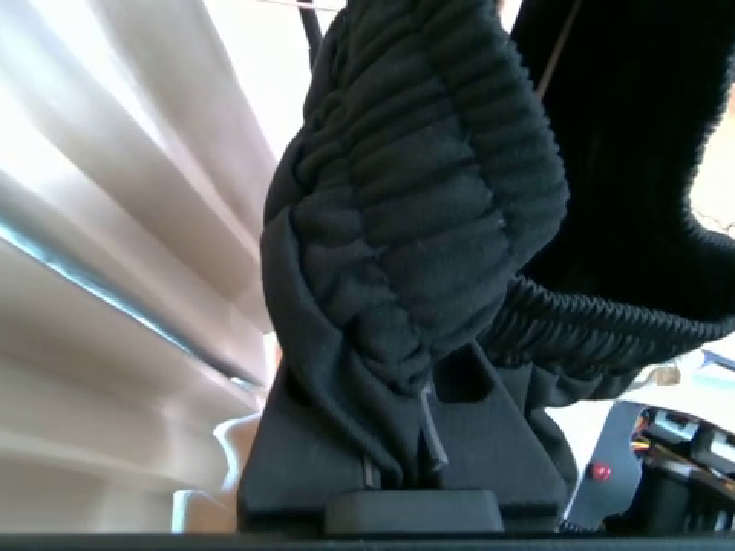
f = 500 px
**Question:** Estimate depth: pixel (43, 365). Measure in millimetres.
**Answer:** It's roughly 687 millimetres from the lens.

**Question:** need distance pixel (31, 192) to pixel (31, 187)
Measure in millimetres.
**Answer:** It comes to 5 millimetres.

**Question:** depth of pixel (178, 74)
Measure in millimetres.
**Answer:** 723 millimetres or so.

**Question:** Tell me the distance between pixel (189, 222) and pixel (215, 141). Measure in millimetres.
**Answer:** Roughly 152 millimetres in a straight line.

**Question:** When you look at this photo, can you tell me which of the two, pixel (31, 192) or pixel (215, 141), is positioned farther away from the camera that took it?
**Answer:** Probably pixel (215, 141).

**Question:** What's the z-distance of pixel (189, 222) from the camera? Measure in millimetres.
**Answer:** Close to 865 millimetres.

